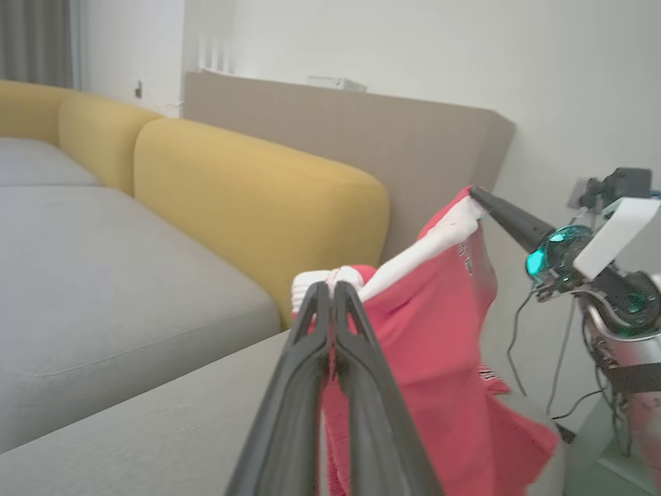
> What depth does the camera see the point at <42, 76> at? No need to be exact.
around 108 in
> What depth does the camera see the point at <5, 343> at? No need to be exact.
around 21 in
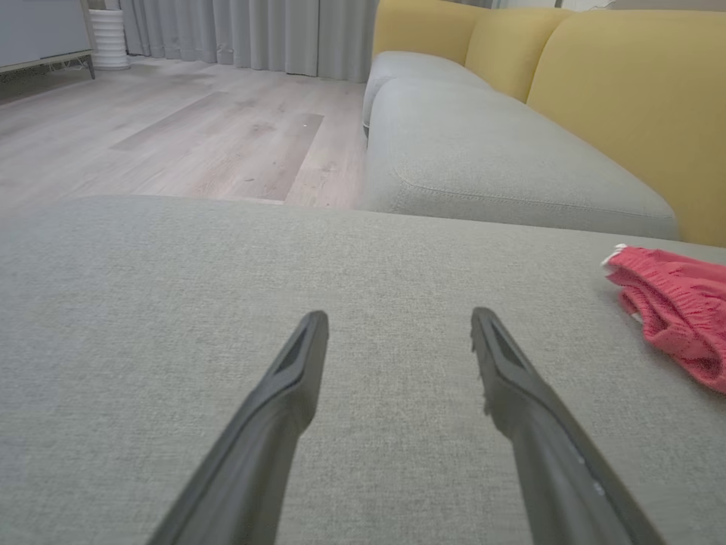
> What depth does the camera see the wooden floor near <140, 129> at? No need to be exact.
around 69 in
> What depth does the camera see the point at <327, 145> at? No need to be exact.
around 71 in
